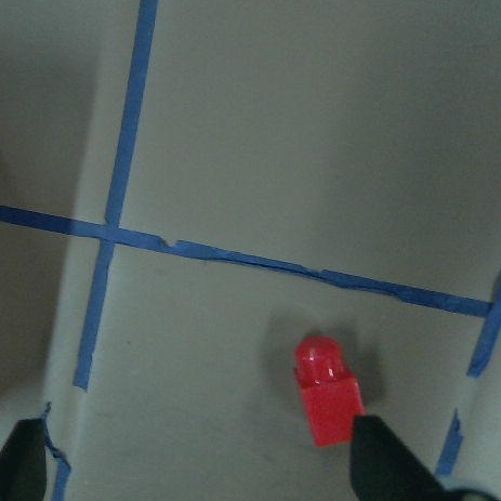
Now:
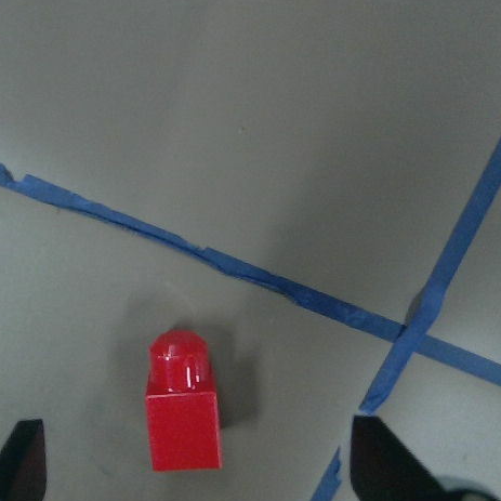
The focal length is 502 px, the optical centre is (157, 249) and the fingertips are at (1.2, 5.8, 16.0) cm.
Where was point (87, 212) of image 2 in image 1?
[227, 260]
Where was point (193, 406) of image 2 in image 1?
[339, 391]
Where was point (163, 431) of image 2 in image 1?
[319, 414]
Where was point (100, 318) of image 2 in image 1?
[247, 338]
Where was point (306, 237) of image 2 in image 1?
[400, 248]
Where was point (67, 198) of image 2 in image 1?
[210, 252]
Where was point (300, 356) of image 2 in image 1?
[411, 341]
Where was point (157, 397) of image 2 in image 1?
[310, 389]
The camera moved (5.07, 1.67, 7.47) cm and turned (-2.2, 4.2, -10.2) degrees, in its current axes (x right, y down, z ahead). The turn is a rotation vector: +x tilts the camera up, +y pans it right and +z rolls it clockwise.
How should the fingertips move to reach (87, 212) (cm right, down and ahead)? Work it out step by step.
In image 1: (227, 260)
Lens distortion: small
Corrected for the turn = (227, 260) rotated by (2.2, -4.2, 10.2) degrees = (189, 250)
Disparity in x = 189 - 87 = 102 px
Pixels from centre = 189 - 157 = 32 px
Depth = (focal length * move right - pixels from centre * move ahead) / disparity = (502 * 5.07 - 32 * 7.47) / 102 = (2545.14 - 239.04) / 102 = 2306.1 / 102 = 22.6 cm
Right of the camera = (x - centre x) * depth / focal length = (87 - 157) * 22.6 / 502 = -3.2 cm
Down from the camera = (y - centre y) * depth / focal length = (212 - 249) * 22.6 / 502 = -1.7 cm
Offset = (right, down, depth) - fingertips = (-3.2, -1.7, 22.6) - (1.2, 5.8, 16.0) = (-4.4, -7.5, 6.6) cm
Between the fingers? no
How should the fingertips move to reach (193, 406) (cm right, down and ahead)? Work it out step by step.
In image 1: (339, 391)
Lens distortion: small
Corrected for the turn = (339, 391) rotated by (2.2, -4.2, 10.2) degrees = (272, 393)
Disparity in x = 272 - 193 = 79 px
Pixels from centre = 272 - 157 = 115 px
Depth = (focal length * move right - pixels from centre * move ahead) / disparity = (502 * 5.07 - 115 * 7.47) / 79 = (2545.14 - 859.05) / 79 = 1686.09 / 79 = 21.3 cm
Right of the camera = (x - centre x) * depth / focal length = (193 - 157) * 21.3 / 502 = 1.5 cm
Down from the camera = (y - centre y) * depth / focal length = (406 - 249) * 21.3 / 502 = 6.7 cm
Offset = (right, down, depth) - fingertips = (1.5, 6.7, 21.3) - (1.2, 5.8, 16.0) = (0.3, 0.9, 5.3) cm
Between the fingers? no
